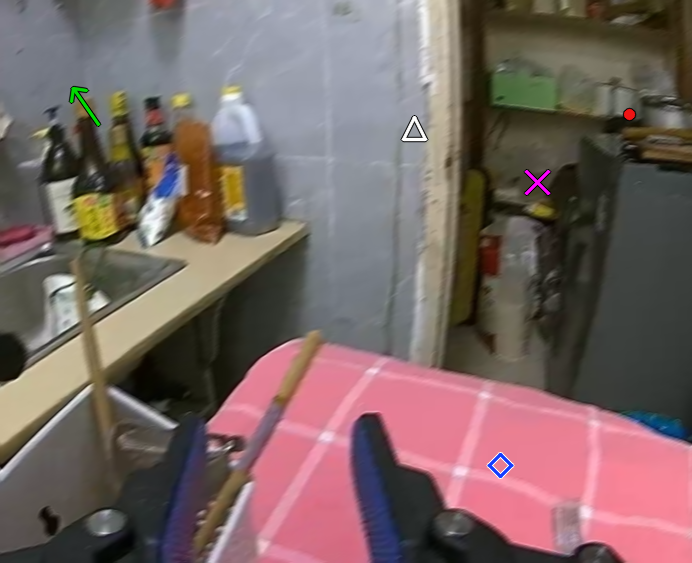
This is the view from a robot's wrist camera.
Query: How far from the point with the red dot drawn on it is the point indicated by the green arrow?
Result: 1.788 metres
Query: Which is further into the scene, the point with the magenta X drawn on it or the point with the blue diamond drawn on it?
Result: Probably the point with the magenta X drawn on it.
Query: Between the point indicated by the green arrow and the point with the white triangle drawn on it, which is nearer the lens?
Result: That would be the point with the white triangle drawn on it.
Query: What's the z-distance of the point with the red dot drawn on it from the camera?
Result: 1.554 metres.
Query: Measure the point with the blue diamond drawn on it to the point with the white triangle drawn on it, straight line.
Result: It comes to 0.551 metres.
